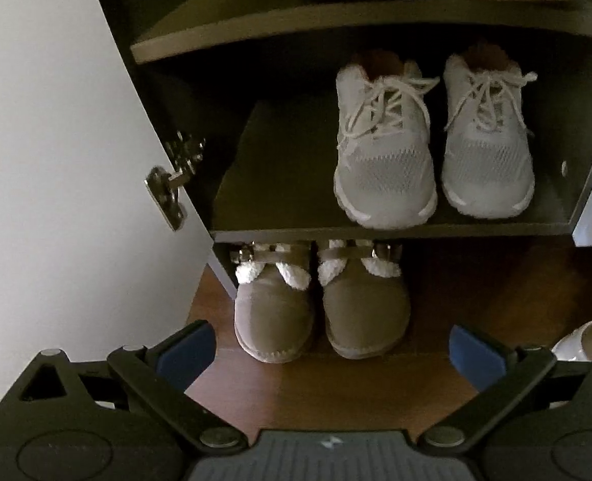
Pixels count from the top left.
**Question:** Is the surface at [358, 237] at a shallower depth than the surface at [139, 422]? (yes/no)
**Answer:** no

**Question:** What's the camera's distance to the surface at [35, 257]? Give it in cm. Just the number.
**Answer:** 19.7

**Question:** Compared with the surface at [275, 193], is the surface at [42, 287] farther from the camera? (yes/no)
**Answer:** no

**Question:** distance from the surface at [65, 123] to the surface at [42, 287]? Give it in cm. Just the number.
**Answer:** 10.6

**Question:** Determine the distance from the surface at [358, 237] to the surface at [275, 193]. Give it in cm. Just the number.
**Answer:** 10.5

**Question:** In this picture, how far from the camera is the surface at [327, 193]? Give it in cm. Just the number.
**Answer:** 39.9

